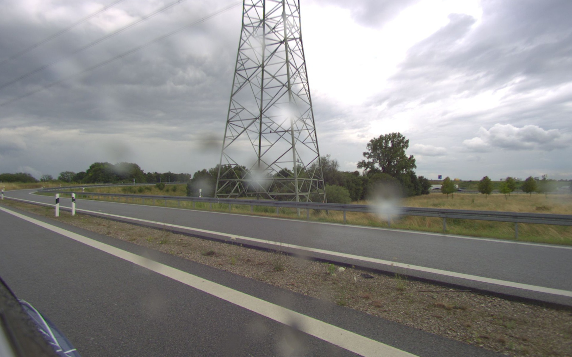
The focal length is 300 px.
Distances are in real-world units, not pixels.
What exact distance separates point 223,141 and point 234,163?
2907 mm

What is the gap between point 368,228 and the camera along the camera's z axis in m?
10.8

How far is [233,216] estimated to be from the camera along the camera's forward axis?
15.3 meters

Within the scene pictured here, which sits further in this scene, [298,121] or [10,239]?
[298,121]

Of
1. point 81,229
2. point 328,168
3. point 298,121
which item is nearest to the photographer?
point 81,229

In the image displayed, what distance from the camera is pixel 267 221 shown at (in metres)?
13.3

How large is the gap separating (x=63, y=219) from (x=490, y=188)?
85.3 meters

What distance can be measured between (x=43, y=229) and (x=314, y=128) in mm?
30934

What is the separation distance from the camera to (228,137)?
108 ft

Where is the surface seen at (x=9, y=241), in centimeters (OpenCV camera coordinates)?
(-702, 161, 765)

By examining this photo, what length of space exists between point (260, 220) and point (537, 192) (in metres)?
87.8

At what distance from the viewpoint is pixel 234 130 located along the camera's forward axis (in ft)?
108

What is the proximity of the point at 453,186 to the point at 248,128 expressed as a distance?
63268 mm

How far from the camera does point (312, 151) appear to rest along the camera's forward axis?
37.6 metres

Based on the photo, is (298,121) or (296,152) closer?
(296,152)

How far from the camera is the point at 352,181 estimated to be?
260 feet

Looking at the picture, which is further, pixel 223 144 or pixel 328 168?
pixel 328 168

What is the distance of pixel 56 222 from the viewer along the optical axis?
1143 cm

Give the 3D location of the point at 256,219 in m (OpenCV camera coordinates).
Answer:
(-1.15, 1.91, 13.82)

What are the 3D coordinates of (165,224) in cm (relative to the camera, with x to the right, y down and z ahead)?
(-434, 171, 1110)

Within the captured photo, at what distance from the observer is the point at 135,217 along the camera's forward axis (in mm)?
13608

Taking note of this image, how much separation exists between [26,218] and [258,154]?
1150 inches

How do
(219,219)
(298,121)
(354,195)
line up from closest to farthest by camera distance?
(219,219)
(298,121)
(354,195)
